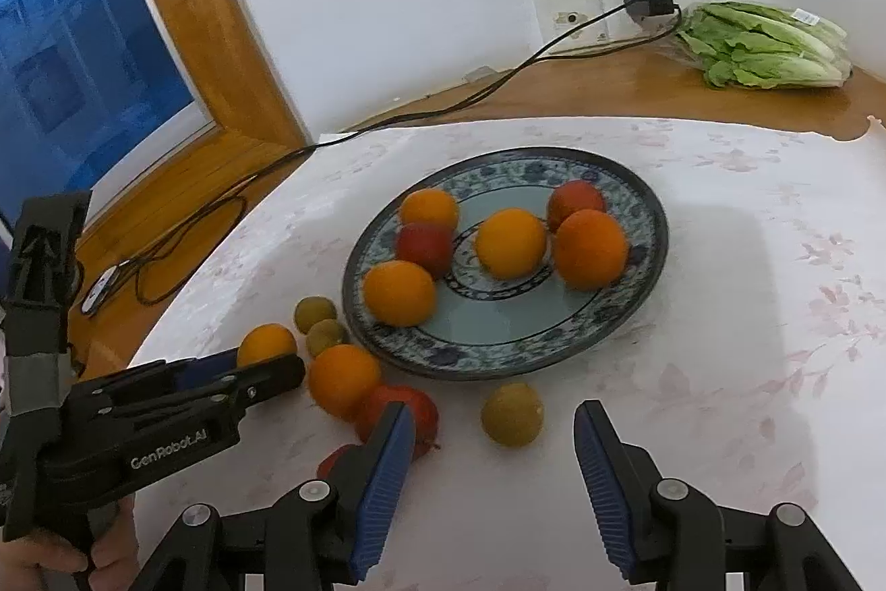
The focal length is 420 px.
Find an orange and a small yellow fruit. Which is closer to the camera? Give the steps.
Orange: pixel (512, 239), depth ≈ 19.2 cm
Small yellow fruit: pixel (512, 415), depth ≈ 14.6 cm
Comparison: 14.6 < 19.2
Closer to the camera: small yellow fruit
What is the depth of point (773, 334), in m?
0.155
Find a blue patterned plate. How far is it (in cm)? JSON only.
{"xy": [489, 327], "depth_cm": 19.4}
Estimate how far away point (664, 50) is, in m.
0.362
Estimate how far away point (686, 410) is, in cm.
14.8
